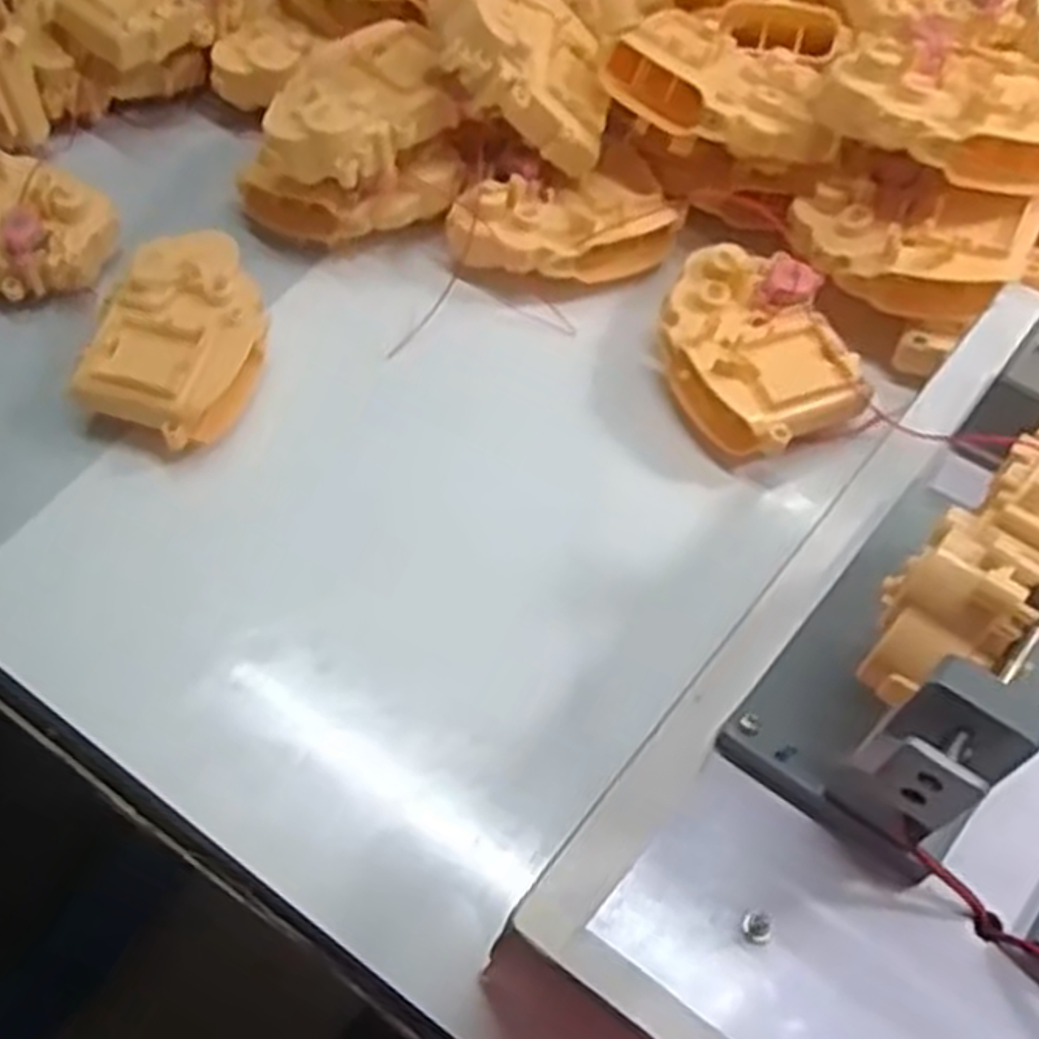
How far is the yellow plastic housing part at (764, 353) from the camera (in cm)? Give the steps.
Endpoints: (707, 246), (792, 445)
Real size ≈ 9.2 cm
Apparent size = √((792 - 707)² + (445 - 246)²) = 216 px
Focal length ≈ 1090 px
Distance = focal length · real size / apparent size = 1090 · 9.2 / 216 = 46.4 cm
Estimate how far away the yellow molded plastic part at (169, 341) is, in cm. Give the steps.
Endpoints: (229, 235), (135, 429)
Real size ≈ 9.3 cm
Apparent size = √((229 - 135)² + (429 - 235)²) = 216 px
Distance = focal length · real size / apparent size = 1090 · 9.3 / 216 = 46.9 cm
